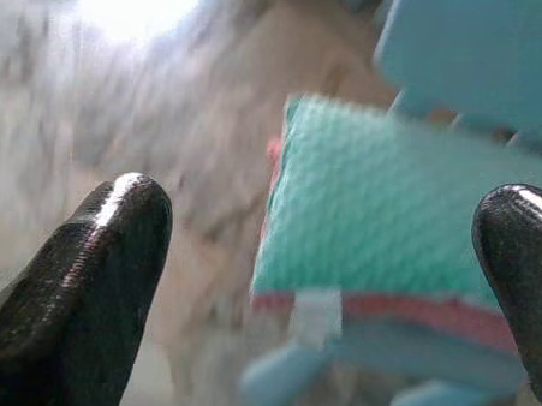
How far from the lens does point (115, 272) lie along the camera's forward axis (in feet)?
0.253

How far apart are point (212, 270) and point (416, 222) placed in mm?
506

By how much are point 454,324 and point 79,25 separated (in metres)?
1.094

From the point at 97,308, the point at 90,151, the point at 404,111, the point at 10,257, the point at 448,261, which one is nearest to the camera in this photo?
the point at 97,308

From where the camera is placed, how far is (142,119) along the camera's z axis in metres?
1.084

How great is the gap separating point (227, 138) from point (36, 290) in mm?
1072

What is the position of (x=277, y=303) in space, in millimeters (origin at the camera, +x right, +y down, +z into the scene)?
(7, 108, 540)

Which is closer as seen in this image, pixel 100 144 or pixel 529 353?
pixel 529 353

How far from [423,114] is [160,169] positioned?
57.7cm

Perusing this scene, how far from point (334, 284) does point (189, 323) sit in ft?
1.445

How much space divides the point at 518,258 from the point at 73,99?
1.106 metres

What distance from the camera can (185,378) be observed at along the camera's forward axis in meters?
0.819

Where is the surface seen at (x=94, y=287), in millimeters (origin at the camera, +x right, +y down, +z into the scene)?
(-24, 12, 70)

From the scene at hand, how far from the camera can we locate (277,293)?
0.509m

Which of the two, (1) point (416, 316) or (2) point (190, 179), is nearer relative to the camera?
(1) point (416, 316)

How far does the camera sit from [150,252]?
0.094 meters

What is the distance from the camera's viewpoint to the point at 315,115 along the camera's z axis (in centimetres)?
58.2

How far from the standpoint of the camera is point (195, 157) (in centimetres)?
106.3

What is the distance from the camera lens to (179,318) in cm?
86.3

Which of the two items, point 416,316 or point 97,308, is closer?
point 97,308

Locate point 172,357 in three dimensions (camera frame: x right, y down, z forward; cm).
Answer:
(-16.0, 25.2, 82.9)

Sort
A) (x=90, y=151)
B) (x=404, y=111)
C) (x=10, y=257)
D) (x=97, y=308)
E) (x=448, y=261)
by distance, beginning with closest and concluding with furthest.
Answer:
1. (x=97, y=308)
2. (x=448, y=261)
3. (x=404, y=111)
4. (x=10, y=257)
5. (x=90, y=151)

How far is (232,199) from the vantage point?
3.370 ft
